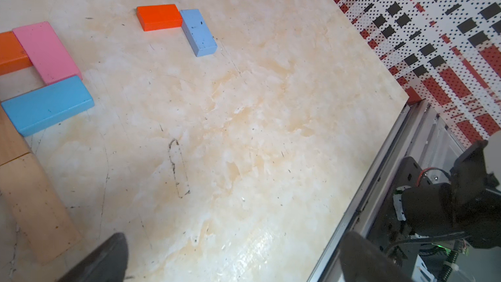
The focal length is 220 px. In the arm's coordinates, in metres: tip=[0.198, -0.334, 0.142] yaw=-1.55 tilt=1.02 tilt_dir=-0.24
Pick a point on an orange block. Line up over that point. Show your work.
Orange block: pixel (157, 17)
Spot straight below the gripper: (178, 246)
Gap right in the picture ≈ -0.058 m
Gap up in the picture ≈ 0.233 m
Picture right, in the arm's axes = (cos(yaw), sin(yaw)) = (cos(-1.55), sin(-1.55)) = (0.021, -1.000)
Picture up, in the arm's axes = (-sin(yaw), cos(yaw)) = (1.000, 0.021)
Move = gap right · picture right + gap up · picture up = -0.058 · (0.021, -1.000) + 0.233 · (1.000, 0.021) = (0.232, 0.063) m
Target = tip + move = (0.198, -0.334) + (0.232, 0.063) = (0.430, -0.271) m
Length of the move = √(0.232² + 0.063²) = 0.240 m
Lined up already (within 0.02 m)? 0.240 ≥ 0.02, so no
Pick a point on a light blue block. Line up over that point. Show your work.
Light blue block: pixel (38, 109)
Spot straight below the gripper: (178, 246)
Gap right in the picture ≈ -0.132 m
Gap up in the picture ≈ 0.095 m
Picture right, in the arm's axes = (cos(yaw), sin(yaw)) = (cos(-1.55), sin(-1.55)) = (0.021, -1.000)
Picture up, in the arm's axes = (-sin(yaw), cos(yaw)) = (1.000, 0.021)
Move = gap right · picture right + gap up · picture up = -0.132 · (0.021, -1.000) + 0.095 · (1.000, 0.021) = (0.092, 0.134) m
Target = tip + move = (0.198, -0.334) + (0.092, 0.134) = (0.290, -0.200) m
Length of the move = √(0.092² + 0.134²) = 0.163 m
Lined up already (within 0.02 m)? 0.163 ≥ 0.02, so no
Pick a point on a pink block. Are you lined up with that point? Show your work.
Pink block: pixel (51, 59)
Spot straight below the gripper: (178, 246)
Gap right in the picture ≈ -0.138 m
Gap up in the picture ≈ 0.142 m
Picture right, in the arm's axes = (cos(yaw), sin(yaw)) = (cos(-1.55), sin(-1.55)) = (0.021, -1.000)
Picture up, in the arm's axes = (-sin(yaw), cos(yaw)) = (1.000, 0.021)
Move = gap right · picture right + gap up · picture up = -0.138 · (0.021, -1.000) + 0.142 · (1.000, 0.021) = (0.139, 0.141) m
Target = tip + move = (0.198, -0.334) + (0.139, 0.141) = (0.337, -0.193) m
Length of the move = √(0.139² + 0.141²) = 0.198 m
Lined up (within 0.02 m)? 0.198 ≥ 0.02, so no
